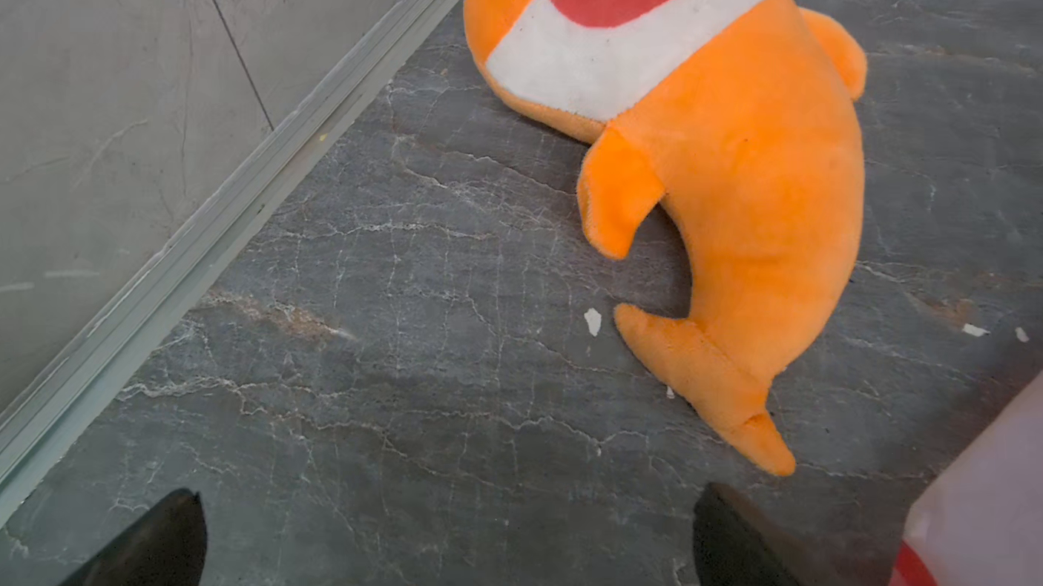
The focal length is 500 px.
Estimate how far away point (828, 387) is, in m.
0.17
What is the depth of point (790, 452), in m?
0.15
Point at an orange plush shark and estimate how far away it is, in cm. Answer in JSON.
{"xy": [639, 33], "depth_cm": 16.8}
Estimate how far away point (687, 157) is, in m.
0.17
